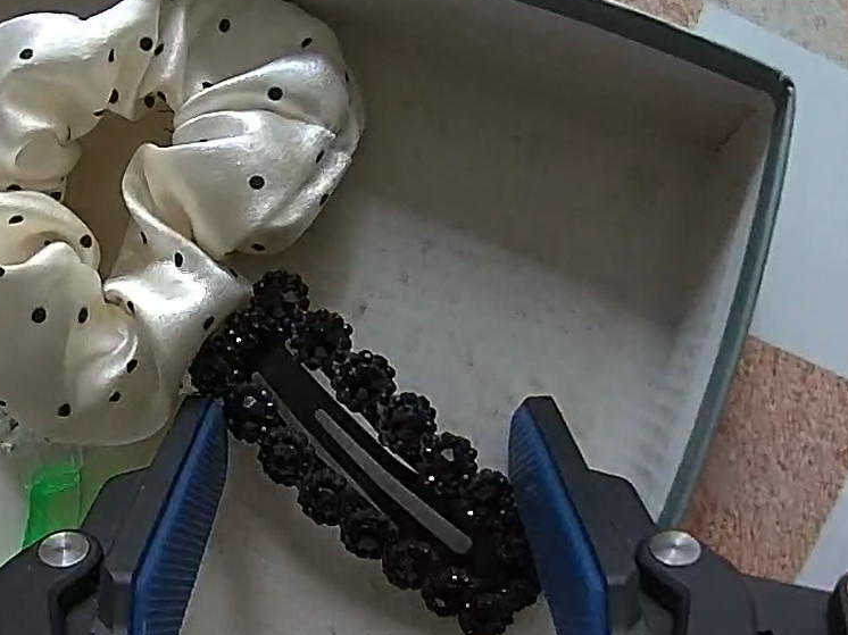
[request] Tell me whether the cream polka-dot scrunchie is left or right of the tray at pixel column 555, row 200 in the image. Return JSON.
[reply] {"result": "left"}
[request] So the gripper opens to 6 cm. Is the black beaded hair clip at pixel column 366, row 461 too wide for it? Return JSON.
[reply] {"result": false}
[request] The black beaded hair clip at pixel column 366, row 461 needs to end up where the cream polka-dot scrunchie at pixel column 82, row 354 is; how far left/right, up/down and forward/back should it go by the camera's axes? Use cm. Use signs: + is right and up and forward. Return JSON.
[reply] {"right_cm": -4.8, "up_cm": 1.9, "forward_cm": -0.6}
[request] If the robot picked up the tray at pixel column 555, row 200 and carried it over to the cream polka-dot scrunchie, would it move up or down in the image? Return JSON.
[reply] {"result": "down"}
